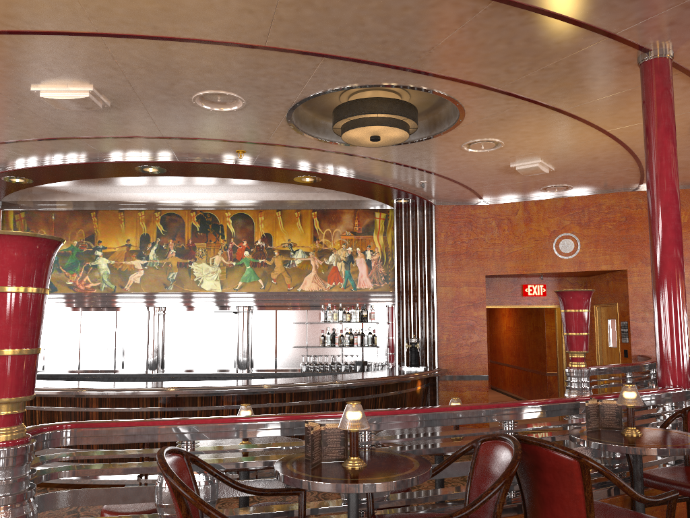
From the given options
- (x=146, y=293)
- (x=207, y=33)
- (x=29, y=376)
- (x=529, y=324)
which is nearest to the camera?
(x=29, y=376)

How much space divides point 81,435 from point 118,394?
385 cm

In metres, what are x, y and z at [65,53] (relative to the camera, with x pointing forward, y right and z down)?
(4.23, -1.98, -1.51)

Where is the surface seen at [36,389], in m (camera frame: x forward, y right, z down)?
(6.36, -3.29, 1.30)

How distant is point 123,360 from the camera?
9.54m

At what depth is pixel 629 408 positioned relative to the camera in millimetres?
3070

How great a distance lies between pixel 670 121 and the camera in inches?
164

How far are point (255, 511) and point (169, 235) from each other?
7464 mm

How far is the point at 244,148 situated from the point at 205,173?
1047 millimetres

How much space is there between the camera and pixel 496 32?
3956 millimetres

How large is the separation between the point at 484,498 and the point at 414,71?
3309 millimetres

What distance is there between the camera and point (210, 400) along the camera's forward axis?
6.50 metres

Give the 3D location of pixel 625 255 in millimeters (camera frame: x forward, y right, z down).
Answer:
(8392, 3942, -159)

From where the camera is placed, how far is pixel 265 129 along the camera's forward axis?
587 cm

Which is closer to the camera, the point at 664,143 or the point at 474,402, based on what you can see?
the point at 664,143

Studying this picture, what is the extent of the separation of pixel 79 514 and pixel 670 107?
5872 mm

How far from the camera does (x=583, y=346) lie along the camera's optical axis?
5832 millimetres

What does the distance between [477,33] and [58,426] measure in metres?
3.37

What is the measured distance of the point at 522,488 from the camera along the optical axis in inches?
104

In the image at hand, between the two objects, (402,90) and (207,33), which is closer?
(207,33)

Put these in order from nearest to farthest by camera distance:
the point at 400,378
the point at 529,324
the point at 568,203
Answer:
the point at 400,378, the point at 568,203, the point at 529,324

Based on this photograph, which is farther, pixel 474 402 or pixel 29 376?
pixel 474 402

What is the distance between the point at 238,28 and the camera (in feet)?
12.8
